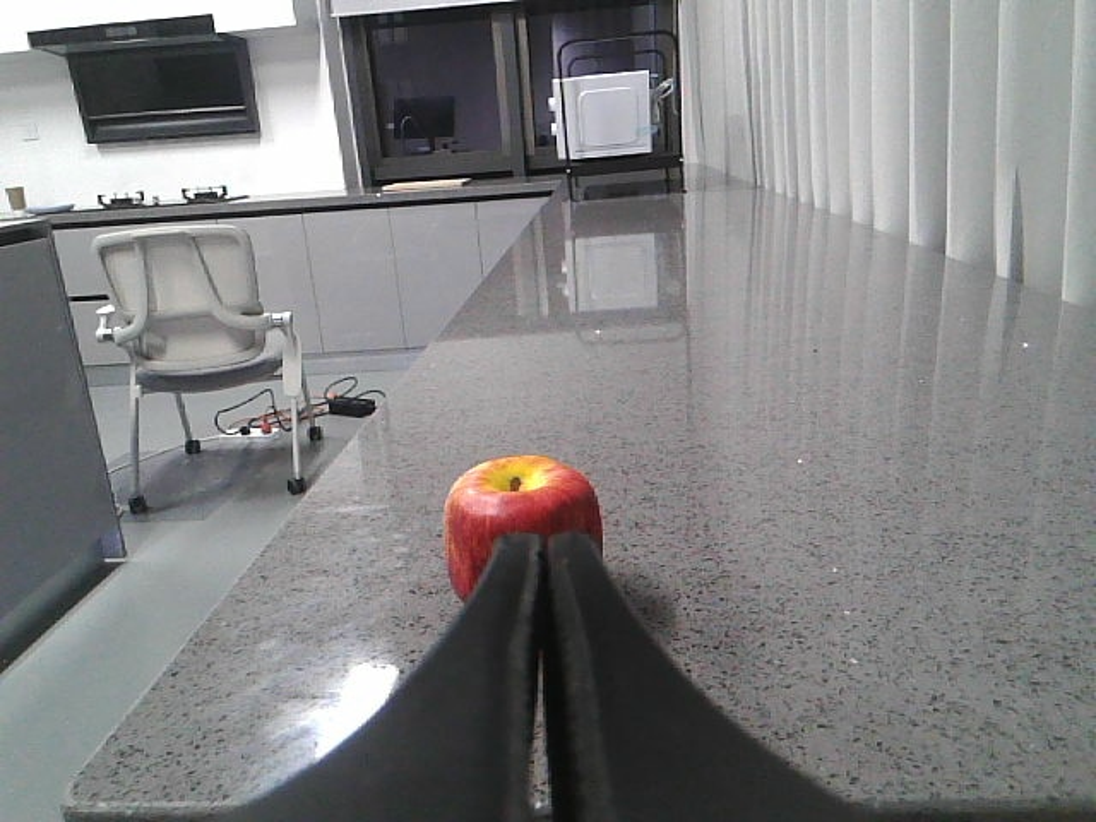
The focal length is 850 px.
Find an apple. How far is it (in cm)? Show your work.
Pixel: (511, 495)
Opposite edges: (446, 541), (592, 485)
Span in pixels = sqrt((592 - 446)^2 + (541 - 485)^2) = 156 px
Actual span ≈ 6.5 cm
Depth = focal length * actual span / span in pixels = 850 * 6.5 / 156 = 35.4 cm
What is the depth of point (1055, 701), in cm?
29.5
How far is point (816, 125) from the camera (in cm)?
186.5
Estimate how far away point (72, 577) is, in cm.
221.7
